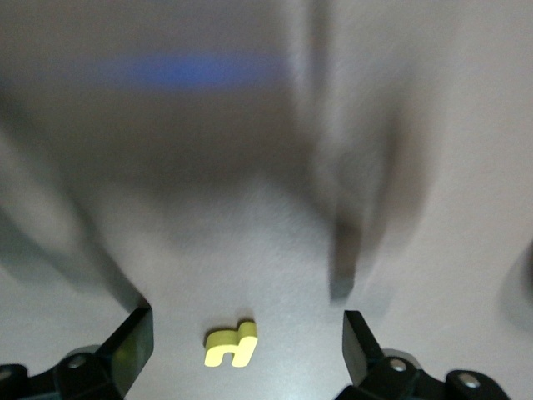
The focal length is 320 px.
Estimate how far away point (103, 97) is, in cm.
8.2
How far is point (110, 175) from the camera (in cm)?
9.8
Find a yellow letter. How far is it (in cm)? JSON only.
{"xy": [239, 342], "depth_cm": 15.5}
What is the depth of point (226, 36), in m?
0.075
